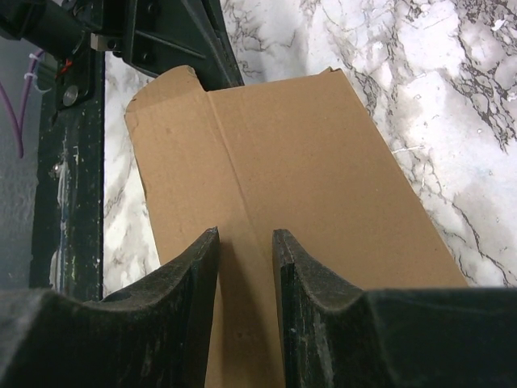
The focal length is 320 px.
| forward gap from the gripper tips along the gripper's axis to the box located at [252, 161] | 4 centimetres |
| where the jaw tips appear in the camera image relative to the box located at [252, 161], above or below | below |
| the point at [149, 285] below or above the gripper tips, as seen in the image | below |
